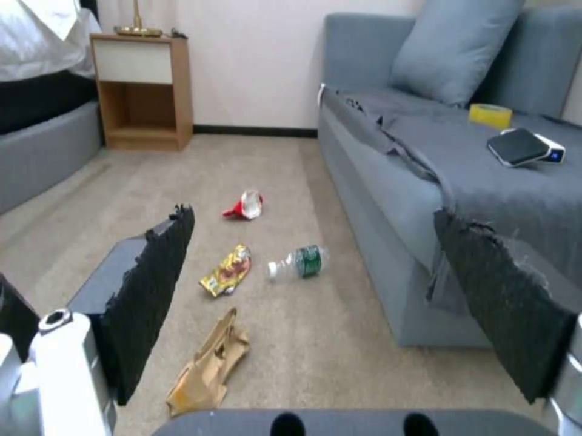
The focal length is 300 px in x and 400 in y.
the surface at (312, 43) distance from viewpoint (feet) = 6.0
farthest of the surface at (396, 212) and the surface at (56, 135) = surface at (56, 135)
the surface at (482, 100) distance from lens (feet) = 4.2
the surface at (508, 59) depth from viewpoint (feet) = 3.8
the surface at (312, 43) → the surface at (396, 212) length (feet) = 4.8
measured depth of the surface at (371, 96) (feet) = 4.1
